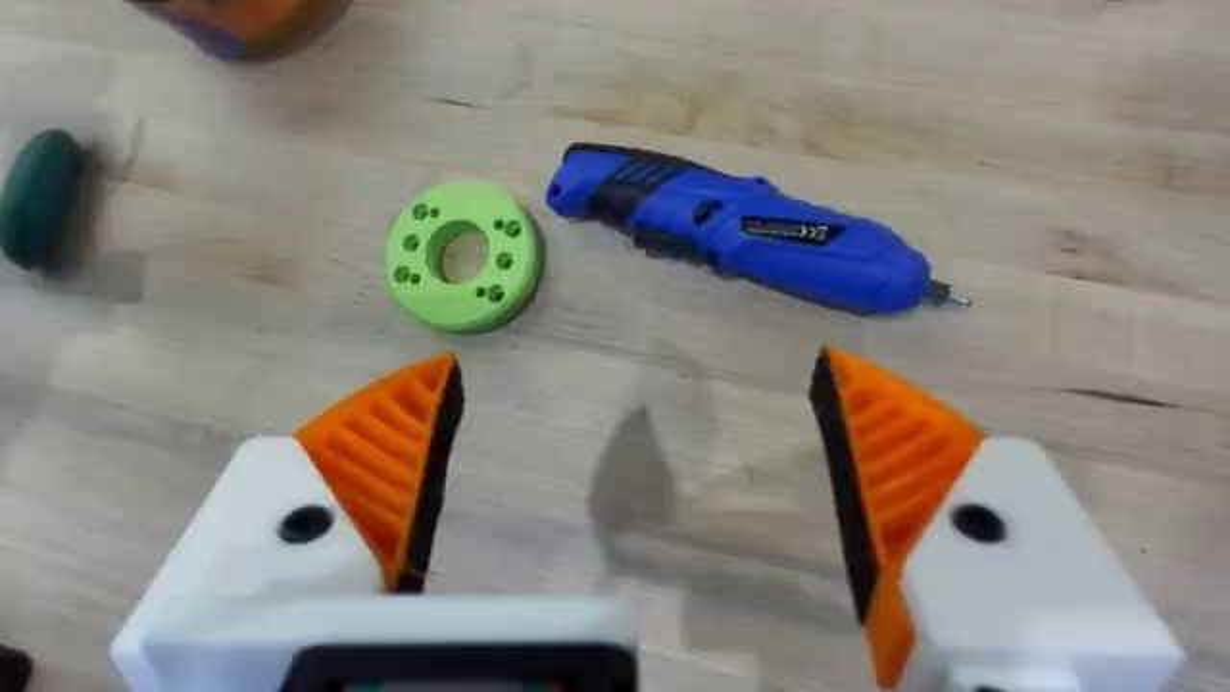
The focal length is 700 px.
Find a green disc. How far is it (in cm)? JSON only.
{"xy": [471, 306], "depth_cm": 39.2}
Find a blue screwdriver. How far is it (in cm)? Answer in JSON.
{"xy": [698, 214], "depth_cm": 36.5}
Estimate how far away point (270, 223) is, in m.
0.444
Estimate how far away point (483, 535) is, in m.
0.389
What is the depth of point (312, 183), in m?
0.445
